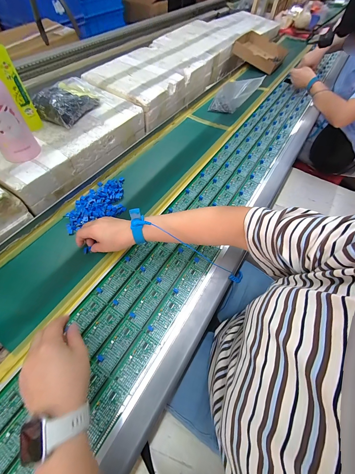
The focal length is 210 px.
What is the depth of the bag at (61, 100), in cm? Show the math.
Opposite edges: (43, 120), (88, 85)
Real span: about 16.7 cm
Span in the image = sqrt((88 - 43)^2 + (120 - 85)^2) = 57 px
Depth = focal length * real span / span in the image = 210 * 16.7 / 57 = 61.5 cm
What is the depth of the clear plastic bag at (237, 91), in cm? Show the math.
Opposite edges: (208, 110), (265, 75)
Real span: about 23.2 cm
Span in the image = sqrt((265 - 208)^2 + (110 - 75)^2) = 67 px
Depth = focal length * real span / span in the image = 210 * 23.2 / 67 = 72.7 cm
